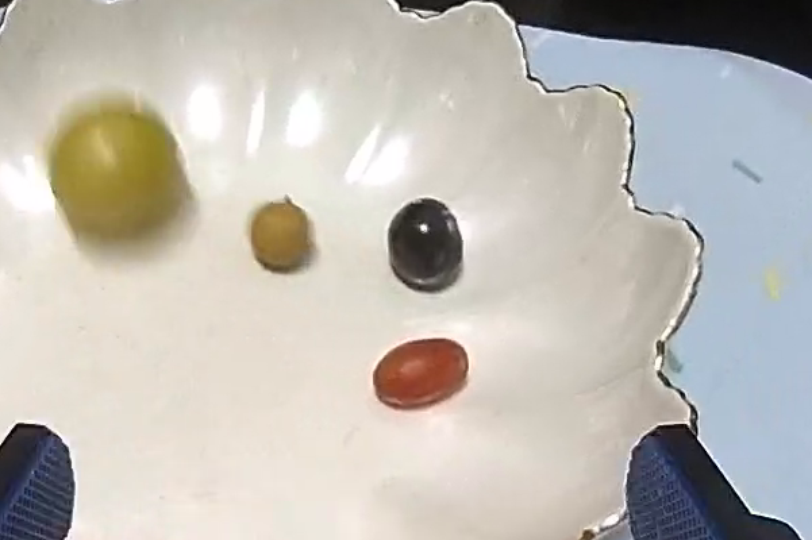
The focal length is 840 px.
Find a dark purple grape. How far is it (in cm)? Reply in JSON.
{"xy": [428, 245], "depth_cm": 27.3}
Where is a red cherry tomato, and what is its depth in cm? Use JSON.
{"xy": [422, 369], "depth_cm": 24.6}
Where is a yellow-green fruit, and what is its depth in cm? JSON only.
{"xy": [119, 172], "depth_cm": 28.0}
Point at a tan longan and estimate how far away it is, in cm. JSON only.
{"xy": [281, 234], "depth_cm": 28.4}
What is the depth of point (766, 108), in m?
0.36
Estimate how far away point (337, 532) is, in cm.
21.9
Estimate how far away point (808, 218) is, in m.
0.31
